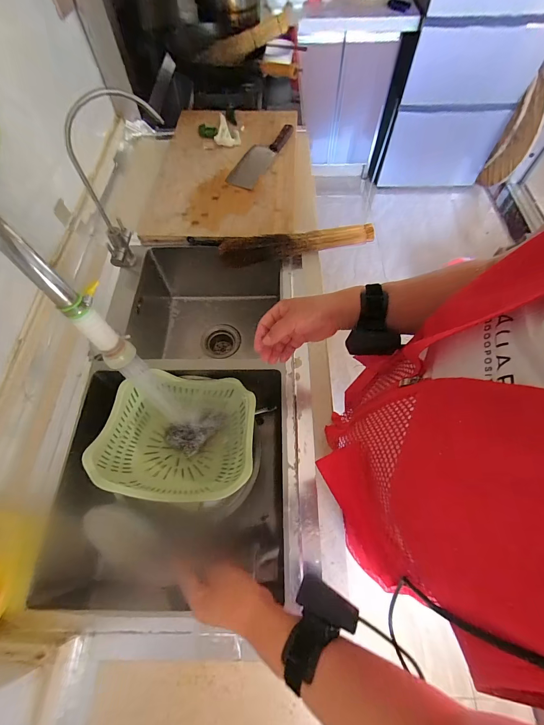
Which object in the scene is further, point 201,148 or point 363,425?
point 201,148

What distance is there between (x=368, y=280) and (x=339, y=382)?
2.834 ft

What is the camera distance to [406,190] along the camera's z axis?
2287mm

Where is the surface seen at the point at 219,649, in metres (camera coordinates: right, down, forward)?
(-0.071, 0.390, 0.423)

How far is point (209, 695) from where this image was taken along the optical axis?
0.40m

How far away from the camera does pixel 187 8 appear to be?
4.452 feet

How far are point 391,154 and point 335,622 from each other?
2614 millimetres

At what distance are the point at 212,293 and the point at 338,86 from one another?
1949mm

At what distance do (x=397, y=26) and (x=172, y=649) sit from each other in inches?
100.65

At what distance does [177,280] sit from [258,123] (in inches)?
23.83

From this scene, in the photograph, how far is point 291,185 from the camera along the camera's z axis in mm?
933

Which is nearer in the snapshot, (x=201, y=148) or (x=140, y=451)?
(x=140, y=451)

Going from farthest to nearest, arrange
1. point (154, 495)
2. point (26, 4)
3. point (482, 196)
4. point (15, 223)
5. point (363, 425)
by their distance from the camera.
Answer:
point (482, 196) → point (26, 4) → point (15, 223) → point (154, 495) → point (363, 425)

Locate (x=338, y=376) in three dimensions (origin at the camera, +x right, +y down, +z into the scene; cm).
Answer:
(32.9, 7.2, 155.1)

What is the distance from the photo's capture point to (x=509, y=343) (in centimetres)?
22.7

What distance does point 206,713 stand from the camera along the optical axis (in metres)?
0.39

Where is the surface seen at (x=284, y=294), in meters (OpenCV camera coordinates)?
(0.033, -0.182, 0.838)

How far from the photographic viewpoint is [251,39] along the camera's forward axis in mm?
1018

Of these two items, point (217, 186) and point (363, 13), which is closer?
point (217, 186)

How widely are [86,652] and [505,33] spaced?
294.3cm

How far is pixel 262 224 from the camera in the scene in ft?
2.58

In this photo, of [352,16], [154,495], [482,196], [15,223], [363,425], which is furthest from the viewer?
[482,196]

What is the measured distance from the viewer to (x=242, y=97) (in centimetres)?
132.2
